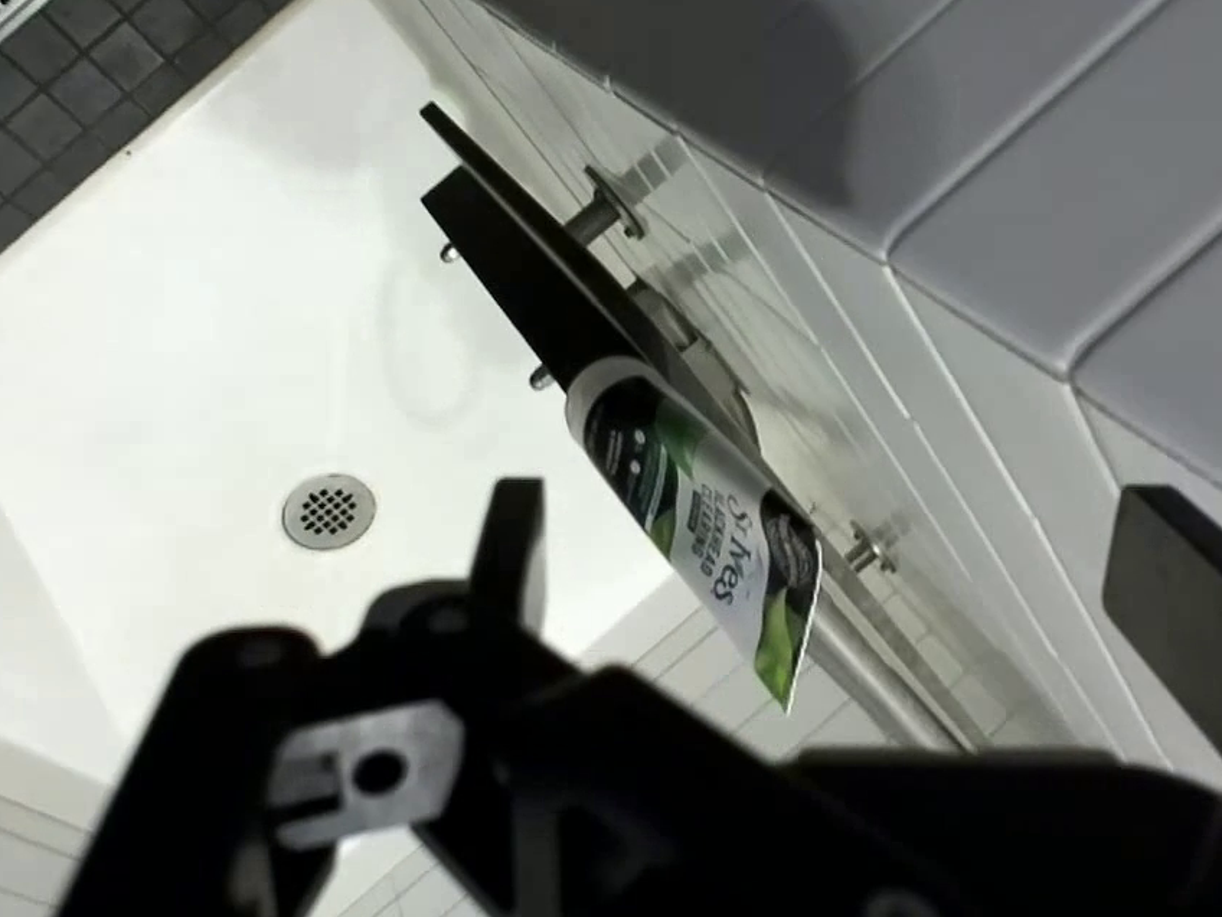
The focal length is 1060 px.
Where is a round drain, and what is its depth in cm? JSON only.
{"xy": [330, 512], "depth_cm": 137.7}
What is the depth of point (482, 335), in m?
1.343
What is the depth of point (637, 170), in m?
0.612
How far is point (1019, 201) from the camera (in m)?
0.288
